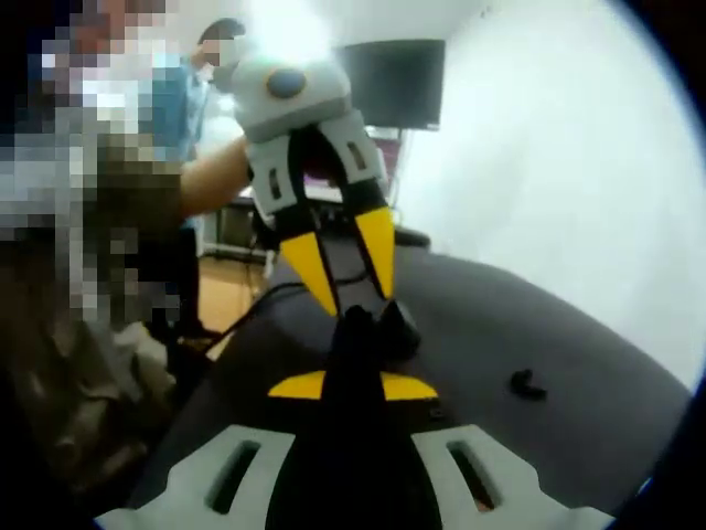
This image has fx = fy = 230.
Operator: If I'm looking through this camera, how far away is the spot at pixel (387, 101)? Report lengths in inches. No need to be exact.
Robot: About 24 in
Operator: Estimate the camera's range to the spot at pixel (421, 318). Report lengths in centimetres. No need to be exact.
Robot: About 23 cm
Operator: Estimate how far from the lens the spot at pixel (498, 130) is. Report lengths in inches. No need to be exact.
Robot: About 29 in
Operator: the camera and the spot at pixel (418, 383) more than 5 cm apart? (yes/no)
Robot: Yes
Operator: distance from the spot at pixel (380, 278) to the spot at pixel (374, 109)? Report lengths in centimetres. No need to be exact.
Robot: About 73 cm
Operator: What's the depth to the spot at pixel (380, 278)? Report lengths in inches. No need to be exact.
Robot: About 5 in
